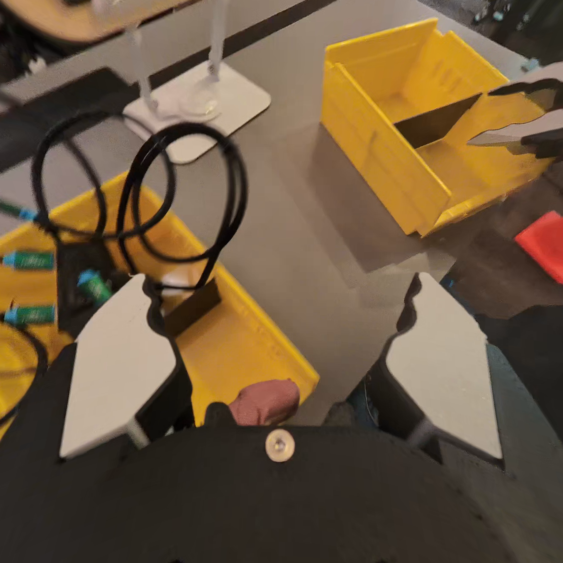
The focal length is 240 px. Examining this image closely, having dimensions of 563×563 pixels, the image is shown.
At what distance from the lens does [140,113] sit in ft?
1.331

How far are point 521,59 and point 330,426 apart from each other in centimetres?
87.8

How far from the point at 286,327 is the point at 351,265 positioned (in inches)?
5.13

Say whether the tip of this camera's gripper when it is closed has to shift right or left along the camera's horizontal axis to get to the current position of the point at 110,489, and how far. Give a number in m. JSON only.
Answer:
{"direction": "left", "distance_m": 0.031}

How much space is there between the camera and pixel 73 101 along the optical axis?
1.350ft

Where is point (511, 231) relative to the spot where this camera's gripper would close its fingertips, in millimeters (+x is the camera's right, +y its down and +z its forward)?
(1222, -253, 1111)

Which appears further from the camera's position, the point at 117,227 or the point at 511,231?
the point at 511,231

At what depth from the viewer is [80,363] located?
70 millimetres

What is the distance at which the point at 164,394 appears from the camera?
0.209 ft

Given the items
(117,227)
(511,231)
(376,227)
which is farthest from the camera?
(511,231)

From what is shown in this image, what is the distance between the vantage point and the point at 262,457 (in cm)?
4.8

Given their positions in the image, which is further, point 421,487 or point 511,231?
point 511,231

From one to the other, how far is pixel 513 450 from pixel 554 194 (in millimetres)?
2063

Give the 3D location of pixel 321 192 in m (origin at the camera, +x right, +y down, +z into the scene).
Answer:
(0.065, -0.143, 0.379)

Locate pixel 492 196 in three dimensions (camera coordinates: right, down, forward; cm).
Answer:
(29.0, -11.7, 32.4)

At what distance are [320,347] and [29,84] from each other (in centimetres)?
66.9

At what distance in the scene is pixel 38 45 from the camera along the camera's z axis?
4.355 ft

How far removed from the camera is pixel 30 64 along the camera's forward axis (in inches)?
43.29

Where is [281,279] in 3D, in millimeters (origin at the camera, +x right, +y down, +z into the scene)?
(0, -2, 326)

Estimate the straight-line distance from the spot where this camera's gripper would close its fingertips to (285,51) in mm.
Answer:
583

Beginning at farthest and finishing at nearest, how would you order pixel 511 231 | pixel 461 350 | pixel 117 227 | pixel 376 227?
pixel 511 231
pixel 376 227
pixel 117 227
pixel 461 350

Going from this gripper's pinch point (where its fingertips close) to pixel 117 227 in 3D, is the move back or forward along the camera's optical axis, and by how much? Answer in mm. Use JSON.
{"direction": "forward", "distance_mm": 115}

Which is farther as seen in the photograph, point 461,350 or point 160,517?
point 461,350

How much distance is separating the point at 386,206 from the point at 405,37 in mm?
268

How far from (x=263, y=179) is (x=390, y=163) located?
187 millimetres

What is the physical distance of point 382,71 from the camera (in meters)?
0.403

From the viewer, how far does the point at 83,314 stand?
0.225m
